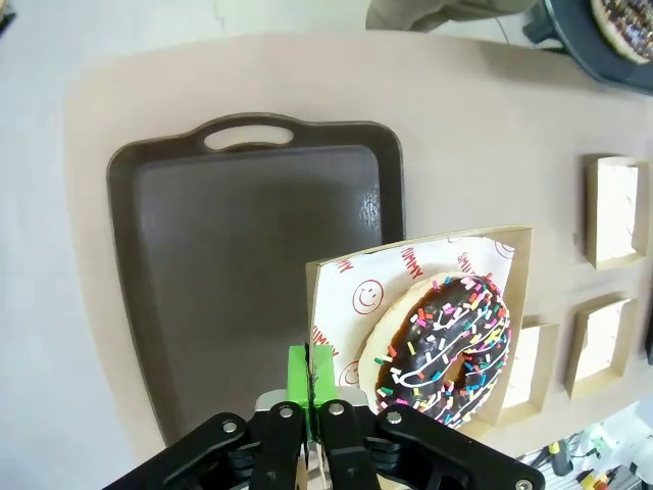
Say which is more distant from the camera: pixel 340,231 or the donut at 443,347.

Pixel 340,231

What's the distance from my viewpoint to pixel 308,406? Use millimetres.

Around 112 millimetres

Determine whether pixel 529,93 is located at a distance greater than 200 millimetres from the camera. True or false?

True

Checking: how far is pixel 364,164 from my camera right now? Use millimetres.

Around 364 millimetres

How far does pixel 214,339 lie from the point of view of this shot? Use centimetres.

Around 38.2 centimetres

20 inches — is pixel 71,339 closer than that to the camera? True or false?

False

